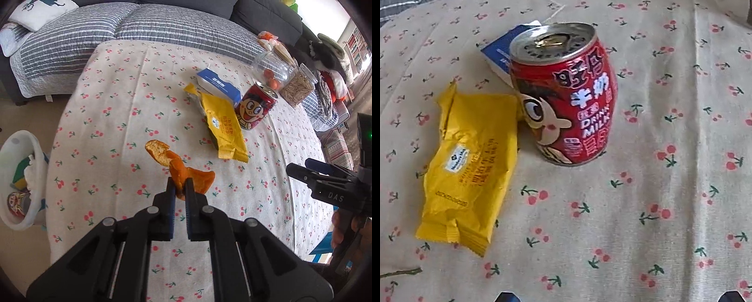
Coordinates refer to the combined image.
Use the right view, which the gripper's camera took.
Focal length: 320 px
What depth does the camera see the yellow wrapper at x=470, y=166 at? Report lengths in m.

0.221

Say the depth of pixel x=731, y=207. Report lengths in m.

0.173

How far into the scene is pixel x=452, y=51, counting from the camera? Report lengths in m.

0.324

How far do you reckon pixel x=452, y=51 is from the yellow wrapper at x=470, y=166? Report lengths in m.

0.169

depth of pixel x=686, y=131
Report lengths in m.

0.209

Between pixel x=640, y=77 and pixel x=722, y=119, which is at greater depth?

pixel x=640, y=77

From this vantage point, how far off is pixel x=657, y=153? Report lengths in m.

0.204

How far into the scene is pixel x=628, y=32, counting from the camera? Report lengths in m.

0.287

